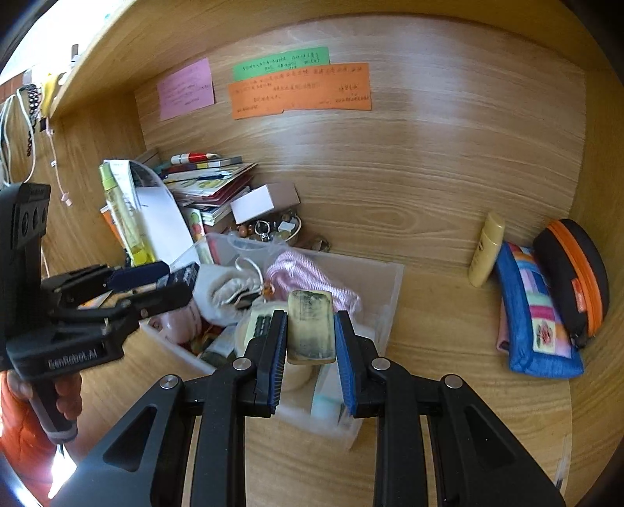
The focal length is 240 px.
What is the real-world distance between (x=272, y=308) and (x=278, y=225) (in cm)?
16.5

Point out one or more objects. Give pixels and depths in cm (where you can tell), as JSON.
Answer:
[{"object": "wooden desk", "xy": [446, 338], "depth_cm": 23.1}, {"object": "small yellow tube", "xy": [486, 250], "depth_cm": 24.6}, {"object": "blue patchwork pouch", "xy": [536, 308]}]

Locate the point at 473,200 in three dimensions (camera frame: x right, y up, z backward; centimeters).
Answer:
(22.2, 7.9, -26.2)

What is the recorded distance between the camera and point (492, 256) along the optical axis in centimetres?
24.0

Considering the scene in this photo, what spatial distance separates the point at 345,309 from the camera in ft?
0.66

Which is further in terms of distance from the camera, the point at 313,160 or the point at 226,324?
the point at 313,160

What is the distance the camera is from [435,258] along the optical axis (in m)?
0.34

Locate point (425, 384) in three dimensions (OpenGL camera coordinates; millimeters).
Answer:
(40, -43, -67)

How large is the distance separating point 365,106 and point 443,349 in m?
0.30

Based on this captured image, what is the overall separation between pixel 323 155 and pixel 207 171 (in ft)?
0.57

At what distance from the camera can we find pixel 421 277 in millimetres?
315

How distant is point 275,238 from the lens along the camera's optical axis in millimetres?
317

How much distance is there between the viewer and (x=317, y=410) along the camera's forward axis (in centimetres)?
17.6

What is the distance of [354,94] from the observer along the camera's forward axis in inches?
9.66

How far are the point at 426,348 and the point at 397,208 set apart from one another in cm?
19.1

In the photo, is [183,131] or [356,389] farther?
[183,131]

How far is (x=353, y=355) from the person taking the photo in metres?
0.08

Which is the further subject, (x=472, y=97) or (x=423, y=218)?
(x=423, y=218)
